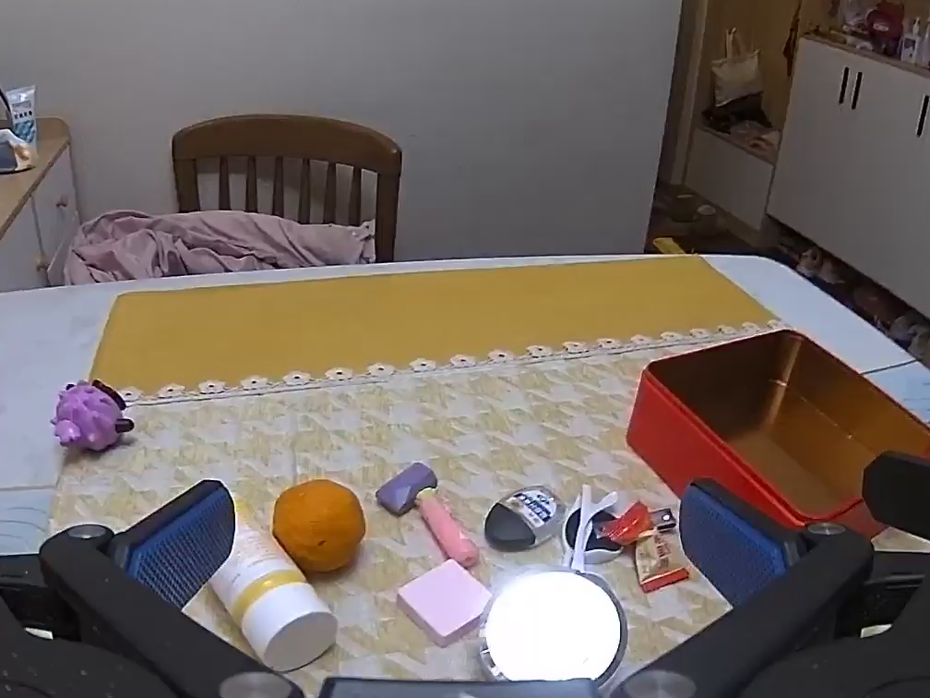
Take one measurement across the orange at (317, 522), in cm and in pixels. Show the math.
Actual size: about 5.3 cm
Edge pixels: (304, 482), (334, 571)
Size in the image = sqrt((334 - 304)^2 + (571 - 482)^2) = 94 px
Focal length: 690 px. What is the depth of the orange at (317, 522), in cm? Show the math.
Depth = focal length * actual size / size in the image = 690 * 5.3 / 94 = 38.9 cm
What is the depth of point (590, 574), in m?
0.378
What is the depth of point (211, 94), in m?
1.189
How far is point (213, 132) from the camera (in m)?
1.186
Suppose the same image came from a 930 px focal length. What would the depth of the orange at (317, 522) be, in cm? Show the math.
Depth = focal length * actual size / size in the image = 930 * 5.3 / 94 = 52.4 cm
